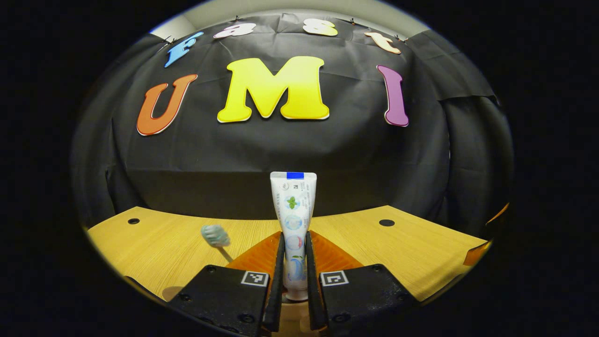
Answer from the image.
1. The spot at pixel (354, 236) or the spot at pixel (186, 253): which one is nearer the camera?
the spot at pixel (186, 253)
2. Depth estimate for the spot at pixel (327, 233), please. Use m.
0.330 m
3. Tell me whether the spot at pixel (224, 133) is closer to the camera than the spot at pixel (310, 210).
no
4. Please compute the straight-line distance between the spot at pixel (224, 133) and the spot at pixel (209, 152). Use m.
0.074 m
